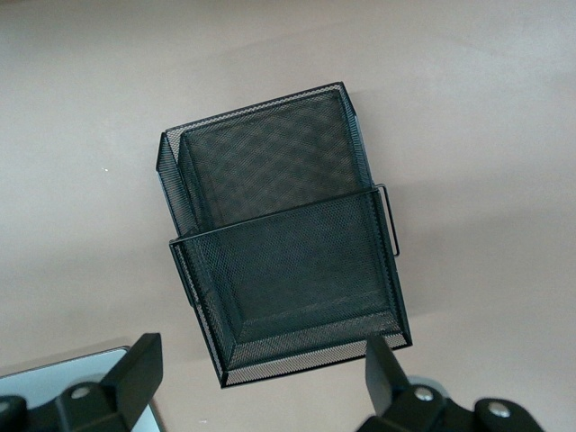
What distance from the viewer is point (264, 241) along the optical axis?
55.4 centimetres

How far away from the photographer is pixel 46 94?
0.522 m

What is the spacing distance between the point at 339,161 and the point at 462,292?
29.3cm

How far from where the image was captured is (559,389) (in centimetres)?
59.4

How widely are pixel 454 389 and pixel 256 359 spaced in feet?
1.231

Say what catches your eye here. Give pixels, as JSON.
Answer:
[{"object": "mesh basket", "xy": [279, 234]}]

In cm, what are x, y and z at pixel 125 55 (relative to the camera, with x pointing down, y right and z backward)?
(-23.9, -24.3, -50.9)

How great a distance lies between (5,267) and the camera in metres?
0.578

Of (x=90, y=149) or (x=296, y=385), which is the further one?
(x=296, y=385)

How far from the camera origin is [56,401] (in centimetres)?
10.3

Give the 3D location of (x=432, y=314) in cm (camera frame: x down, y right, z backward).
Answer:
(16.1, 23.5, -57.4)

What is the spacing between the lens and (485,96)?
0.506 metres

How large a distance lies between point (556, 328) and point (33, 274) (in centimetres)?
87.8

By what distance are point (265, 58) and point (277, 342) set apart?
41.2 cm

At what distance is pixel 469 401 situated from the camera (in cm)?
60.4

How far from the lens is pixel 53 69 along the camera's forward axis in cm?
51.5

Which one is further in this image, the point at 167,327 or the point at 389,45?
the point at 167,327

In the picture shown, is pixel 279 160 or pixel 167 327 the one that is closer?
pixel 279 160
